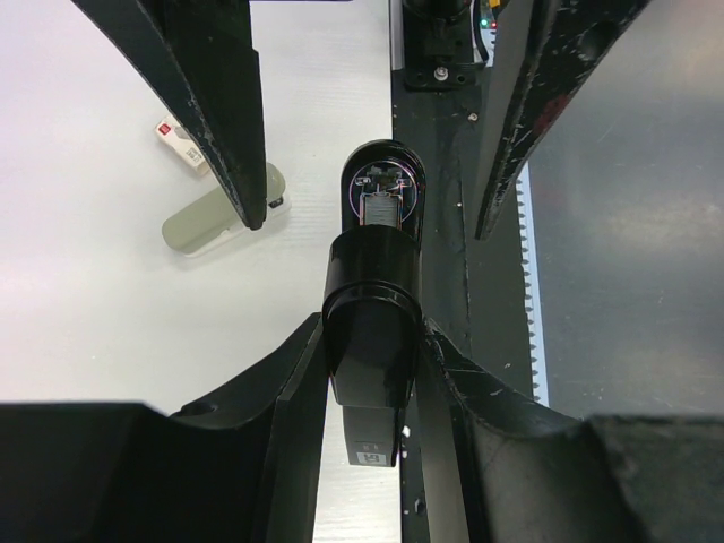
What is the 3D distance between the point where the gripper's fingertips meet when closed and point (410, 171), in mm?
69

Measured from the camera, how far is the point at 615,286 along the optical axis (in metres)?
0.406

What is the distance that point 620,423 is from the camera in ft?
0.109

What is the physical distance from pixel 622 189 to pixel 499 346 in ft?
0.663

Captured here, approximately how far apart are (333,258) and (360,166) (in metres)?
0.067

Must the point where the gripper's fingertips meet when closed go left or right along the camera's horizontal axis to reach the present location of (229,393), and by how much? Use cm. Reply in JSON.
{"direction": "left", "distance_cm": 2.7}

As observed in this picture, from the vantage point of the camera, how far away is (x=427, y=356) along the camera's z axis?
4.37 inches

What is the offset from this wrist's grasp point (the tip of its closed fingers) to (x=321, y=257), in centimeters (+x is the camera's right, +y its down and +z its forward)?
(-4.1, -3.2, 24.0)

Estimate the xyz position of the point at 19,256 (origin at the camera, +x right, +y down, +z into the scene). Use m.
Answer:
(-0.290, -0.013, 0.364)

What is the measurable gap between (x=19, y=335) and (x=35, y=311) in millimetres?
21

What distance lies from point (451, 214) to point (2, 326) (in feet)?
1.270

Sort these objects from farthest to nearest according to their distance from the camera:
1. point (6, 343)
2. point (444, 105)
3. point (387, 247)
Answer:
point (444, 105) → point (6, 343) → point (387, 247)

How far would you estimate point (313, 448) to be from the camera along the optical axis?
11.2 cm

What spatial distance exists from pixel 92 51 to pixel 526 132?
17.50 inches

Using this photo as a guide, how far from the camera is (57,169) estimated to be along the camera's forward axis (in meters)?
0.380

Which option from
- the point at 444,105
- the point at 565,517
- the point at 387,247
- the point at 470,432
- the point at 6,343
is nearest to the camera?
the point at 565,517

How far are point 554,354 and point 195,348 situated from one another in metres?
0.309

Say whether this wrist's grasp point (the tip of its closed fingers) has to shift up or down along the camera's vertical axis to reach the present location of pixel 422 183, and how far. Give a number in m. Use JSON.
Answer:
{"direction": "up", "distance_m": 0.055}

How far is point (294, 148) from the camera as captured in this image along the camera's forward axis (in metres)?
0.405

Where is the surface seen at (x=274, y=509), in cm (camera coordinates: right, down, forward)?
(-1.5, 3.8, 7.0)

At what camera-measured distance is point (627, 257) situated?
0.413 m

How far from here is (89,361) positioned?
35.4 centimetres

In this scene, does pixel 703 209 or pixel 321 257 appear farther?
pixel 703 209

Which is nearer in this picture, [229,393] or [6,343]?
[229,393]

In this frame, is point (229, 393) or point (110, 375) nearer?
point (229, 393)

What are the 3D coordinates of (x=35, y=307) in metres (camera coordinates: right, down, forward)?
(-0.272, 0.029, 0.357)

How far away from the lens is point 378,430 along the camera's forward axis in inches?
6.56
